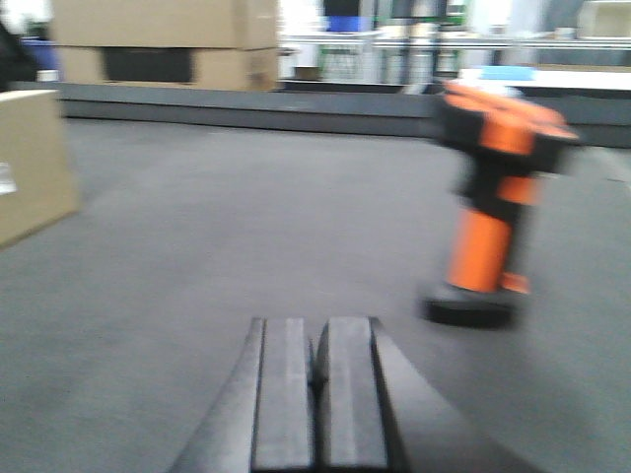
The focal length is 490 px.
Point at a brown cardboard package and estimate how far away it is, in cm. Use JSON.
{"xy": [34, 155], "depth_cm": 57.1}
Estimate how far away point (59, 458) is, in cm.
28.4
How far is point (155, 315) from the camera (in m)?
0.42
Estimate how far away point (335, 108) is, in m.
1.02
